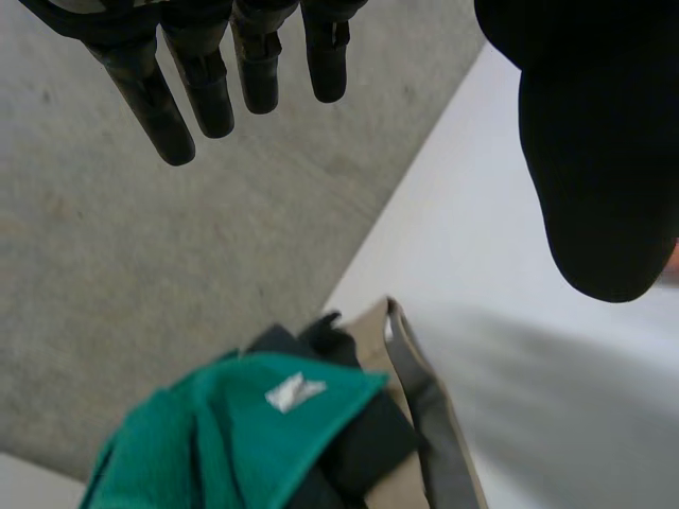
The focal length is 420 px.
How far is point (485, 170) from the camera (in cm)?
47.0
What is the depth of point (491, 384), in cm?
28.8
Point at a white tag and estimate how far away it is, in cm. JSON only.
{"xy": [292, 393], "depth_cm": 30.8}
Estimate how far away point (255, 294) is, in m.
0.656
